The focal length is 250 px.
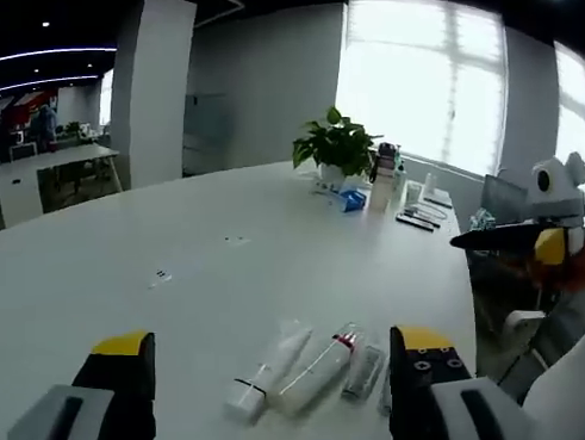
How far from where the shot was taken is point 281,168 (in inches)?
58.78

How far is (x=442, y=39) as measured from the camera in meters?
1.62

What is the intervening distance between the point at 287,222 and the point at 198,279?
0.36 metres

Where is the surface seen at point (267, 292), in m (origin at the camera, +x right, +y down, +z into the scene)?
(-0.044, 0.131, 0.441)

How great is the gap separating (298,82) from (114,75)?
210.6cm

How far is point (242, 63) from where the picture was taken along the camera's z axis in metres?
2.65

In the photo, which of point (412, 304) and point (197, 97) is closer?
point (412, 304)

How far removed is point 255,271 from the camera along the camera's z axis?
1.632 feet

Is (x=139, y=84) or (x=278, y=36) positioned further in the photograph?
(x=278, y=36)

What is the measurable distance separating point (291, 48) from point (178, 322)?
113.72 inches

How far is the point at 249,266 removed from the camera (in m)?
0.51

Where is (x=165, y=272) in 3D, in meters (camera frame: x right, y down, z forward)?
(-0.248, 0.104, 0.442)

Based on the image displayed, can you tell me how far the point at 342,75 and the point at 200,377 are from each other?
2634 mm

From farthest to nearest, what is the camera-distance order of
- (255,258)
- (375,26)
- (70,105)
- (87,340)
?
(70,105) → (375,26) → (255,258) → (87,340)

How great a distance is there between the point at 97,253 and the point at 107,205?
1.083 ft

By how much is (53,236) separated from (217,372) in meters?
0.60

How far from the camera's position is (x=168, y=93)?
2.21m

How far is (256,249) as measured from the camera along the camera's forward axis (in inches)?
22.78

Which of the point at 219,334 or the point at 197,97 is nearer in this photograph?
the point at 219,334

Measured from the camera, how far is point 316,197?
3.357 ft

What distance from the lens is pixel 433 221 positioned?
3.019 ft

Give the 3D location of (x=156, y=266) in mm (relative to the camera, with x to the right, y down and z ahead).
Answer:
(-273, 96, 452)

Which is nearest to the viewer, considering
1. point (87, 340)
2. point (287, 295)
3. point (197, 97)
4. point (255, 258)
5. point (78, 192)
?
point (87, 340)
